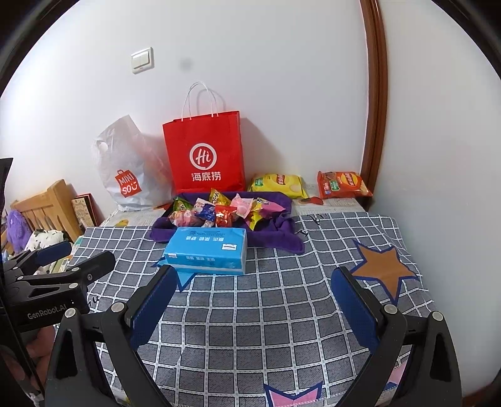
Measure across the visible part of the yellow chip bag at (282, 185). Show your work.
Real size: about 16.8 cm
Endpoints: (251, 183), (302, 187)
Size in pixels = sqrt((302 - 251)^2 + (187 - 183)^2) = 51 px
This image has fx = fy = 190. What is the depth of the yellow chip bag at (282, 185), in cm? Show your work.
Depth = focal length * real size / size in pixels = 190 * 16.8 / 51 = 62.6 cm
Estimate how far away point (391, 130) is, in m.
0.48
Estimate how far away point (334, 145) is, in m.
0.62
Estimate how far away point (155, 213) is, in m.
0.57
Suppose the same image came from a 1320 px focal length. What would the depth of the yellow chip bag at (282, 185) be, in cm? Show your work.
Depth = focal length * real size / size in pixels = 1320 * 16.8 / 51 = 434.8 cm
